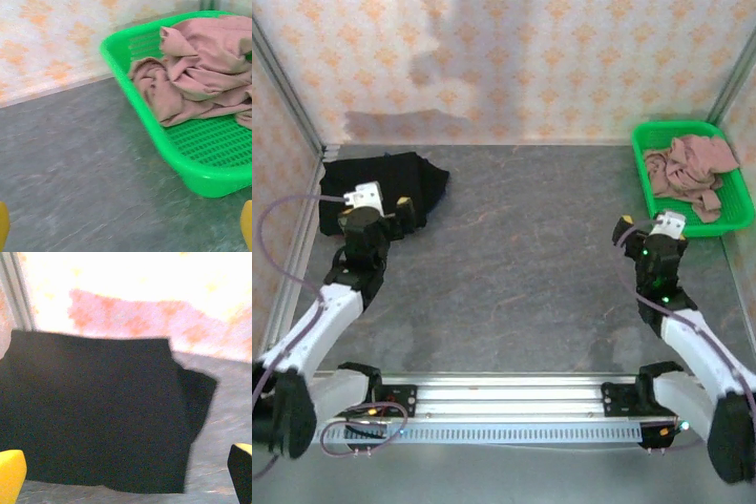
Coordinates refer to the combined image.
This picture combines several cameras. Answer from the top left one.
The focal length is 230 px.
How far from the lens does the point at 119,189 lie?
0.309 m

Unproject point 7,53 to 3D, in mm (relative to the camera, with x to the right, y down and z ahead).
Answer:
(-238, -146, 460)

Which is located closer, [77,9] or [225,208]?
[225,208]

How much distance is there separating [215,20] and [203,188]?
11.34 inches

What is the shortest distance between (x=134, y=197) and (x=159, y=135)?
10.5 cm

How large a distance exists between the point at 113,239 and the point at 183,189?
104 mm

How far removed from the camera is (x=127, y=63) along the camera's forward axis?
1.527 ft

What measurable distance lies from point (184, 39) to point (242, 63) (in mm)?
95

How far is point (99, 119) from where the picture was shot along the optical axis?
0.423 metres

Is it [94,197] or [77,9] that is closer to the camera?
[94,197]

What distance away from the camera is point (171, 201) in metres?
0.287

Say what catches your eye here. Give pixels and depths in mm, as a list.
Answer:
- pink shirt (210, 73): 344 mm

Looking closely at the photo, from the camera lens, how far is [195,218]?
0.267 metres

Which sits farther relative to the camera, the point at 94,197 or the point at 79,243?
the point at 94,197

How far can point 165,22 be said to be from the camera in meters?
0.462

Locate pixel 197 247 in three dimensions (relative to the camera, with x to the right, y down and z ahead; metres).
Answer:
(0.074, 0.128, 0.245)

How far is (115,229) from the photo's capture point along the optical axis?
0.888 feet

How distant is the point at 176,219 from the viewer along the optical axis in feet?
0.883
